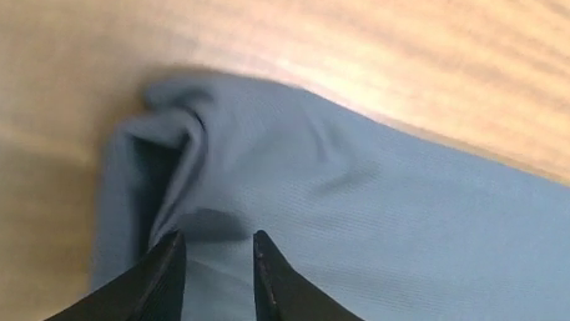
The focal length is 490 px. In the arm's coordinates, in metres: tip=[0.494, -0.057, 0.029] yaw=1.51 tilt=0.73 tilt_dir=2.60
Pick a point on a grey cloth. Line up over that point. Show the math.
Grey cloth: at (420, 232)
Where the gripper would land: (210, 235)
Gap right in the picture ≈ 0.086 m
Gap up in the picture ≈ -0.012 m
Picture right, in the arm's axes = (cos(yaw), sin(yaw)) = (cos(1.51), sin(1.51)) = (0.061, 0.998)
Picture up, in the arm's axes = (-sin(yaw), cos(yaw)) = (-0.998, 0.061)
Move = gap right · picture right + gap up · picture up = 0.086 · (0.061, 0.998) + (-0.012) · (-0.998, 0.061) = (0.017, 0.085) m
Goal = tip + move = (0.494, -0.057) + (0.017, 0.085) = (0.511, 0.028) m
Length of the move = √(0.017² + 0.085²) = 0.087 m
Lined up before the move (within 0.02 m)? 0.087 ≥ 0.02, so no
